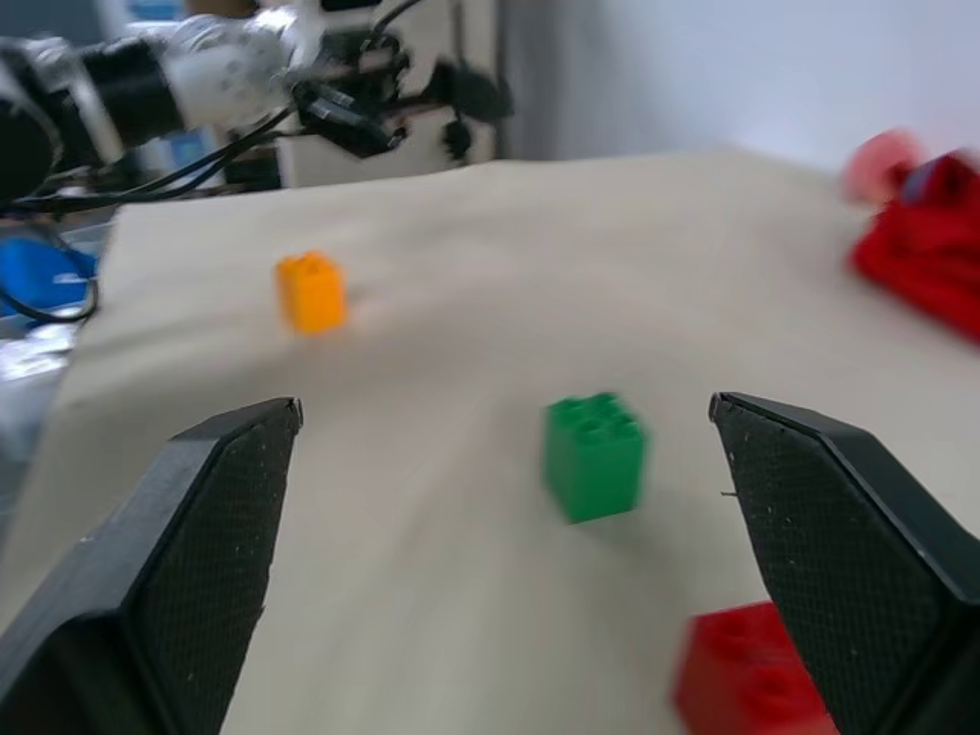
1. The red cube seen at <758, 683> and the green cube seen at <596, 455>: which is further from the camera?
the green cube
2. Width of the green cube seen at <596, 455> please.
41 mm
